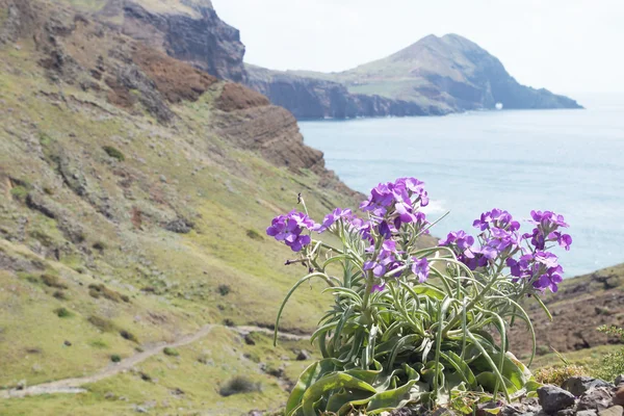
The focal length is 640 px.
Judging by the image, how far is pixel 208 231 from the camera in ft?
188

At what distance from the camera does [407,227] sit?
4988 mm

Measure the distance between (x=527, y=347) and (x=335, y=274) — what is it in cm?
2882

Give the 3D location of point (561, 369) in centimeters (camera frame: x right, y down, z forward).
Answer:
(208, 135, 529)

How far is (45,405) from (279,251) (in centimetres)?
3863

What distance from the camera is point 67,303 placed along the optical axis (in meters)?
31.6

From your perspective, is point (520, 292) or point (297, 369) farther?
point (297, 369)

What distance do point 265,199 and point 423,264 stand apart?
67.9 meters

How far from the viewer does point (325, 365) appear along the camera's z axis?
510 centimetres

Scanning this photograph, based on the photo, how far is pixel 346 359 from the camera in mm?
5004

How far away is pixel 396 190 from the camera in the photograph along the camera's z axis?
4453 mm

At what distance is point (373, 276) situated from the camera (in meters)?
4.62

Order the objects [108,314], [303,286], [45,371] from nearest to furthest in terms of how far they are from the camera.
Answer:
1. [45,371]
2. [108,314]
3. [303,286]

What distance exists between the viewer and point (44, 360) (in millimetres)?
26062

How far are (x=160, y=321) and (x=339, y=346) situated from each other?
32.1m

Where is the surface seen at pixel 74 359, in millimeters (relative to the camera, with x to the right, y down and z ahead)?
(-10132, 6452, 27078)

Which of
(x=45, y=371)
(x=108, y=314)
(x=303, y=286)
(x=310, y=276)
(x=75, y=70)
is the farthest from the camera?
(x=75, y=70)

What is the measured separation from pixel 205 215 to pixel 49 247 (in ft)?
68.3

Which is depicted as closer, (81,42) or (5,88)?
(5,88)

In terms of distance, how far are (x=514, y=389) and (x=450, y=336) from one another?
605 millimetres

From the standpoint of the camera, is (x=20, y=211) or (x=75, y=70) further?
(x=75, y=70)

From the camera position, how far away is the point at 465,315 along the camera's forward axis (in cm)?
447

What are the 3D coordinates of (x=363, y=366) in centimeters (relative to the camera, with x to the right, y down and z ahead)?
(39, 119, 475)
